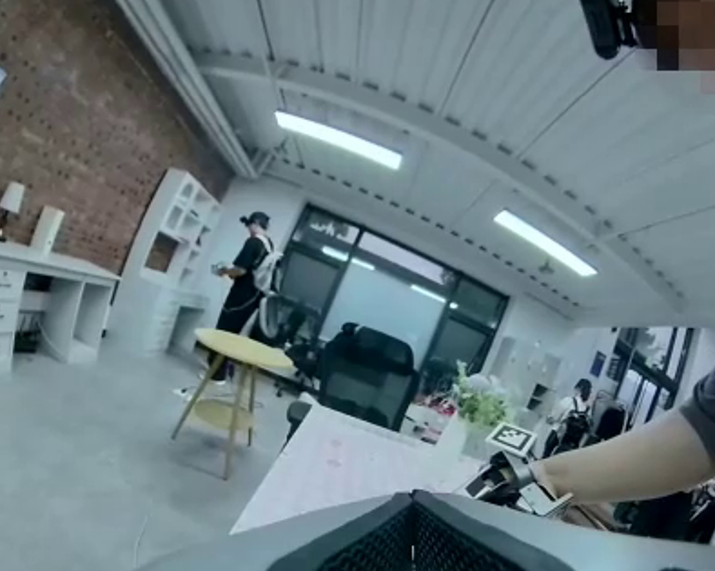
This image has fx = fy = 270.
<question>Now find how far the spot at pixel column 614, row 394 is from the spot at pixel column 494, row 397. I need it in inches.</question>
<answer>Best guess: 225.6in.</answer>
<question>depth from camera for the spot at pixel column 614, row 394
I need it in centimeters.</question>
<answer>About 362.0cm from the camera.</answer>
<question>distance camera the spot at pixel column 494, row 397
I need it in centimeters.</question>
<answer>57.1cm or so.</answer>
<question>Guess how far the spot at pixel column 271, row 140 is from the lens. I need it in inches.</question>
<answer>Its depth is about 141.6in.</answer>
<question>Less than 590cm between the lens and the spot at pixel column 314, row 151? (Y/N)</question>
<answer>Y</answer>
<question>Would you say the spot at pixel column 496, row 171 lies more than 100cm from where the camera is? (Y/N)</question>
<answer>Y</answer>
